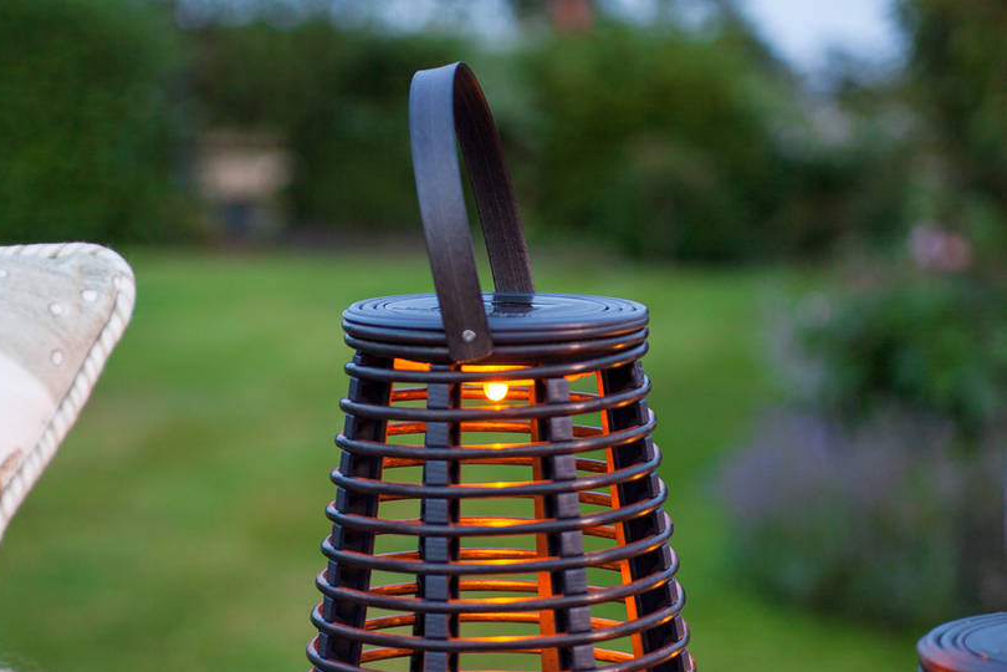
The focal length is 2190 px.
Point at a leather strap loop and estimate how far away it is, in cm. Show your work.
Location: (446, 204)
Edge pixels: (444, 67), (484, 356)
Size in pixels = √((484 - 444)² + (356 - 67)²) = 292 px
Real size ≈ 15.6 cm
Distance = focal length · real size / size in pixels = 2190 · 15.6 / 292 = 117.0 cm
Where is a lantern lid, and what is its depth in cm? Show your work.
Location: (502, 319)
Edge pixels: (343, 324), (647, 319)
Size in pixels = √((647 - 343)² + (324 - 319)²) = 304 px
Real size ≈ 16.7 cm
Distance = focal length · real size / size in pixels = 2190 · 16.7 / 304 = 120.3 cm
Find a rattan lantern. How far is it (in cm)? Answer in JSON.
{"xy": [502, 639], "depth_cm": 119.2}
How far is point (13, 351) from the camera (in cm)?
112.6
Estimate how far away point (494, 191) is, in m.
1.335
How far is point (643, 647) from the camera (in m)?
1.243
